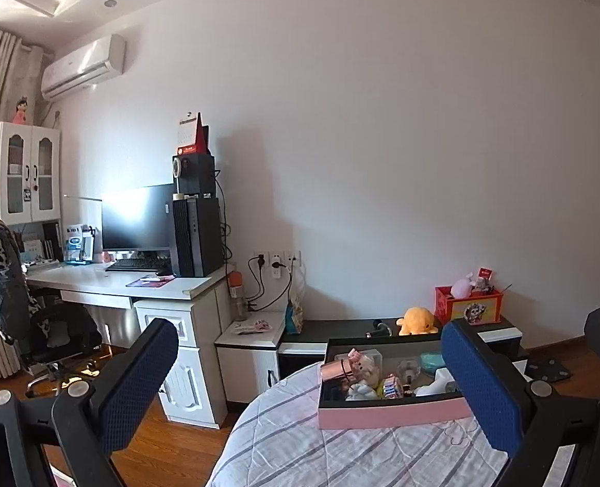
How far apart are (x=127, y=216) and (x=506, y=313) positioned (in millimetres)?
2295

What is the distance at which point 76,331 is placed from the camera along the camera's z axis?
4.692 feet

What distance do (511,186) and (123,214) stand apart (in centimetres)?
222.3

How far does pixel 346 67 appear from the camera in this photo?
153.9cm

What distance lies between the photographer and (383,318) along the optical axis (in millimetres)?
1658

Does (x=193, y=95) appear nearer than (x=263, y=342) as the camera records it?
No

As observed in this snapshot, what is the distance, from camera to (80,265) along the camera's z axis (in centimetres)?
179.1

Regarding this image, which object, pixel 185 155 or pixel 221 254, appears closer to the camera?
pixel 185 155

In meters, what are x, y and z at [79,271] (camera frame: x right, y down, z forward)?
(-1.373, 0.189, 1.632)

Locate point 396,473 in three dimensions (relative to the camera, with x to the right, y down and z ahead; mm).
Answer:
(125, 310, 329)

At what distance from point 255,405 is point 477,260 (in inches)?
59.00

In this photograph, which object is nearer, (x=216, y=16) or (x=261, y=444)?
(x=261, y=444)

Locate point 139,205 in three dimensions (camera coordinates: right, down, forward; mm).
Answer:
(-903, -206, 1622)

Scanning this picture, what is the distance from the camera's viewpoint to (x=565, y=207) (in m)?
1.437

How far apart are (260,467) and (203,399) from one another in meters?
1.087

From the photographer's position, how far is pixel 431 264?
1597mm

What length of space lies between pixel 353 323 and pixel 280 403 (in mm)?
1157

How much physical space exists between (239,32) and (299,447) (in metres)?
2.000

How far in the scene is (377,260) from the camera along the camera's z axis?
5.359ft

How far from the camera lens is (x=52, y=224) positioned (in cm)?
189.0

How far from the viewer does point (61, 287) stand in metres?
1.338
